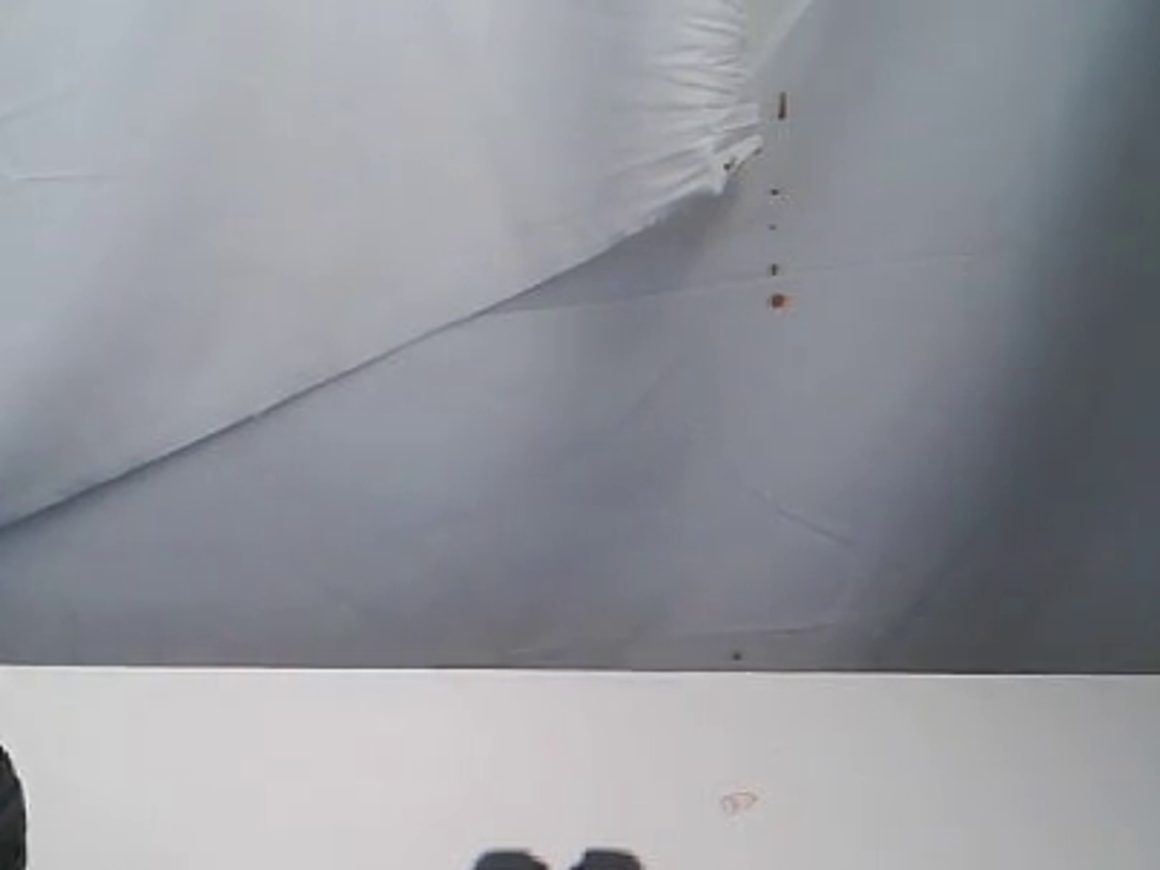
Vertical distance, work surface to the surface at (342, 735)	0 centimetres.
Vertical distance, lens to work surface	30 centimetres.
